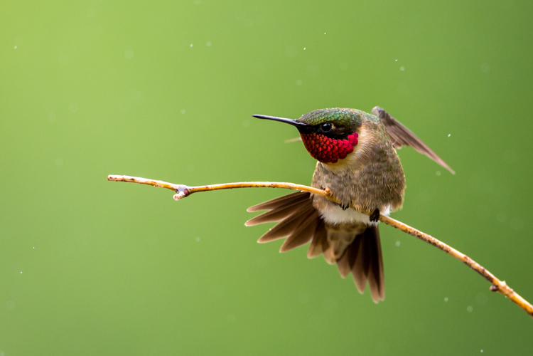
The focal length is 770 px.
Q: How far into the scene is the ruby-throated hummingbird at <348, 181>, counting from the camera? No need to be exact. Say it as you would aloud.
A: Two hundred twenty-six millimetres
